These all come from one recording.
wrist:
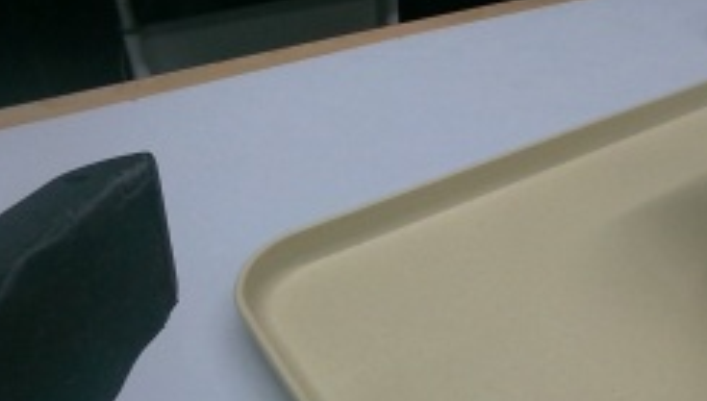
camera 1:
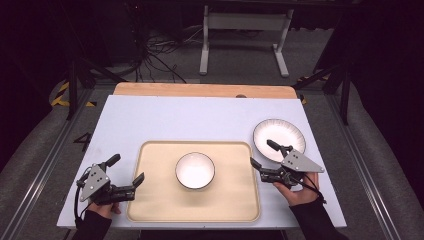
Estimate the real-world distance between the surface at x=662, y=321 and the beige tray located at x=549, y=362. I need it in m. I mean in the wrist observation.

~0.043 meters

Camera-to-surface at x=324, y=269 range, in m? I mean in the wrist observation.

~0.237 meters

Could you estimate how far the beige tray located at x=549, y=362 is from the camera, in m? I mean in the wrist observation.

~0.185 meters

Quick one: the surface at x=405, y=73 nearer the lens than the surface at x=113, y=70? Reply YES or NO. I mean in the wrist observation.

YES

